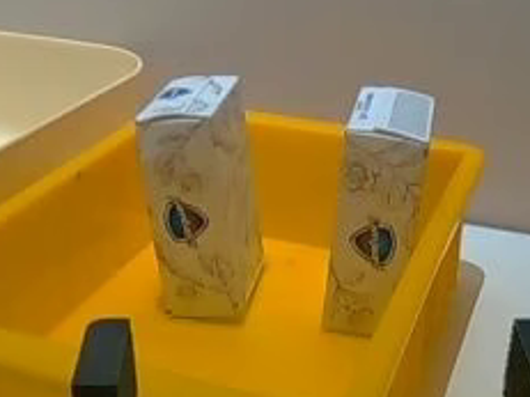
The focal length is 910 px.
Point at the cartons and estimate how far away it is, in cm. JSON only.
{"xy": [200, 193], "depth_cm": 39.0}
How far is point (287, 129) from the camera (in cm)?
47.4
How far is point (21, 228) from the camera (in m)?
0.375
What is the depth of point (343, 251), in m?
0.394
